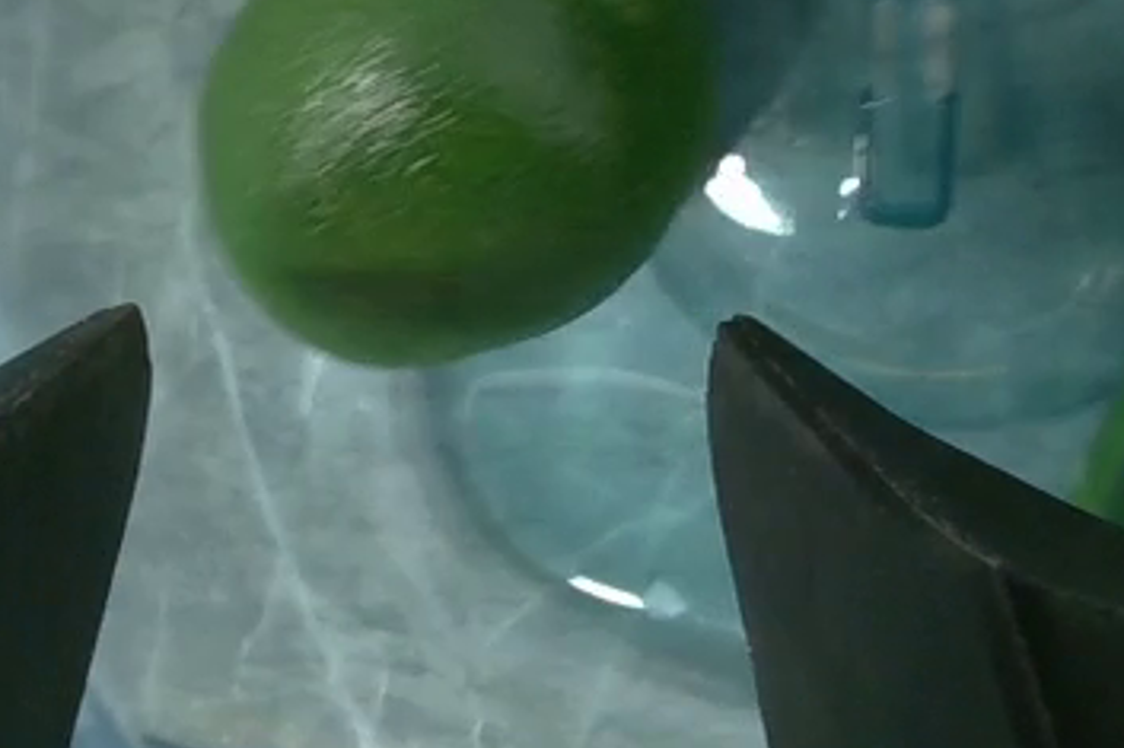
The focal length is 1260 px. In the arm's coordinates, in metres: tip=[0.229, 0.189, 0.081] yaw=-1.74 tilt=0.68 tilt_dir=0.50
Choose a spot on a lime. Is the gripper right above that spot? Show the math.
Lime: pixel (456, 103)
Spot straight below the gripper: (470, 301)
Gap right in the image ≈ 0.000 m
Gap up in the image ≈ 0.027 m
Image right, in the arm's axes = (cos(yaw), sin(yaw)) = (cos(-1.74), sin(-1.74)) = (-0.168, -0.986)
Image up, in the arm's axes = (-sin(yaw), cos(yaw)) = (0.986, -0.168)
Move = gap right · image right + gap up · image up = 0.000 · (-0.168, -0.986) + 0.027 · (0.986, -0.168) = (0.027, -0.005) m
Target = tip + move = (0.229, 0.189) + (0.027, -0.005) = (0.256, 0.184) m
Length of the move = √(0.027² + (-0.005)²) = 0.027 m
Lined up (within 0.02 m)? 0.027 ≥ 0.02, so no
